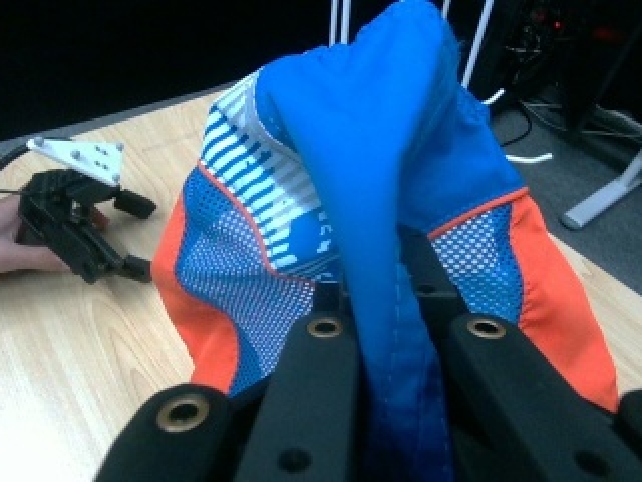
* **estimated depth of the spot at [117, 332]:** 41.0 cm
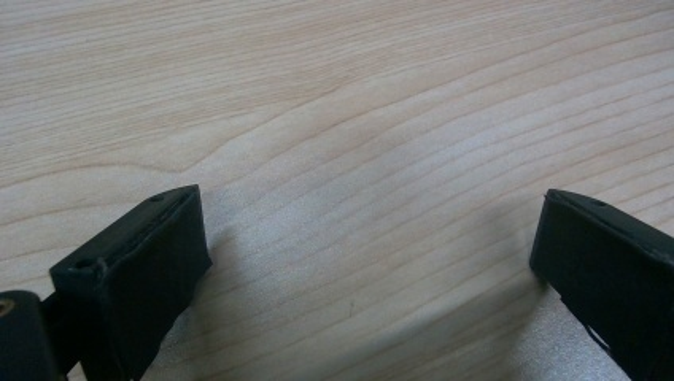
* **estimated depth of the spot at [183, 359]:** 9.3 cm
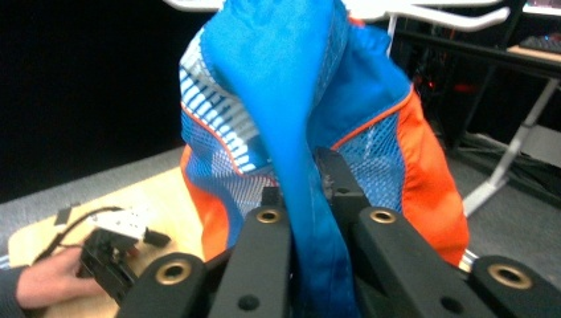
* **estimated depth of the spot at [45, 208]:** 141.2 cm
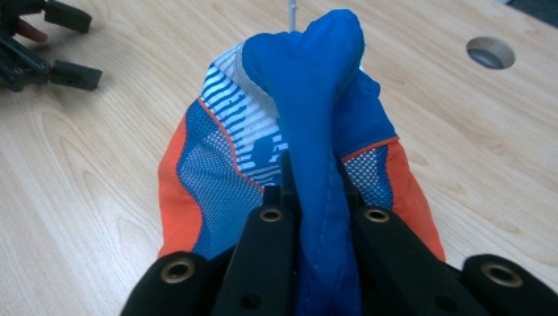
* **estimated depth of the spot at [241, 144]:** 12.4 cm
